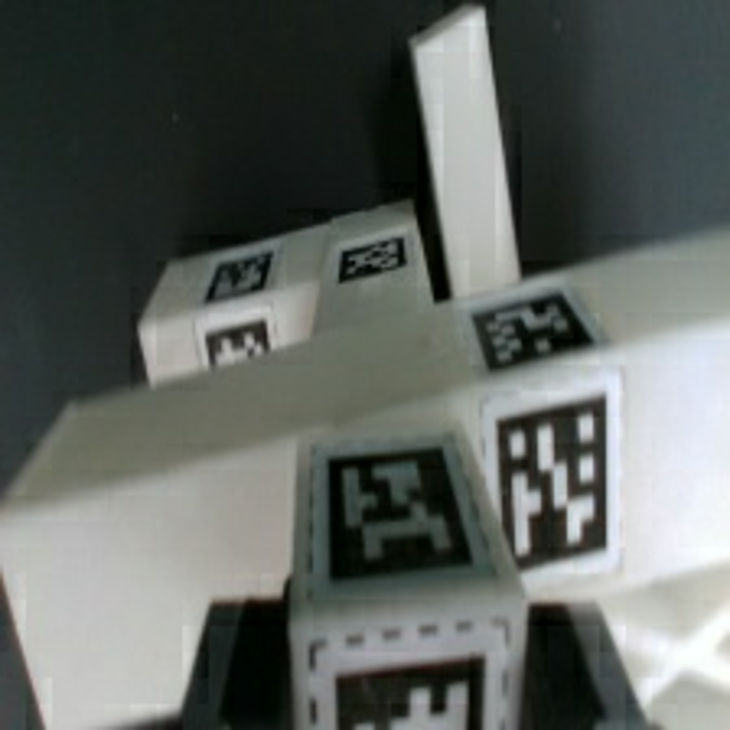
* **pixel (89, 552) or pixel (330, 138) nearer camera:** pixel (89, 552)
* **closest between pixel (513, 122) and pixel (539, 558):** pixel (539, 558)
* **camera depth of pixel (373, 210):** 0.19 metres
